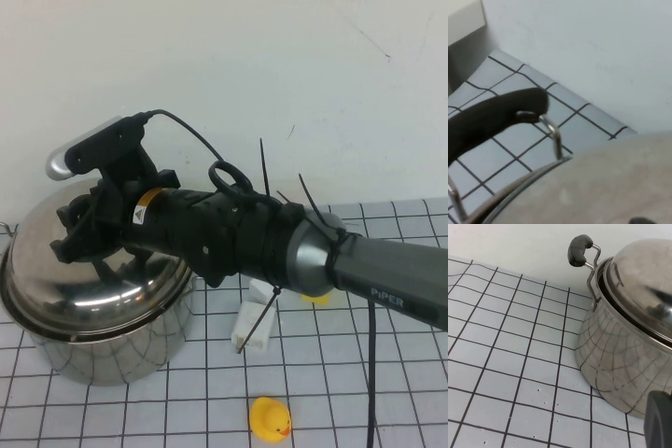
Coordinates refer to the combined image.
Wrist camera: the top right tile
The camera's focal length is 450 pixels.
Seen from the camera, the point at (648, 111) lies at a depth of 43.2 cm.
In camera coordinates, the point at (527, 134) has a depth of 46.5 cm.
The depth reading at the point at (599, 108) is 48.7 cm.
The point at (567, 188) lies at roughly 19.7 cm from the camera.
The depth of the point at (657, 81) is 40.0 cm.
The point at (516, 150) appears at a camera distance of 44.9 cm.
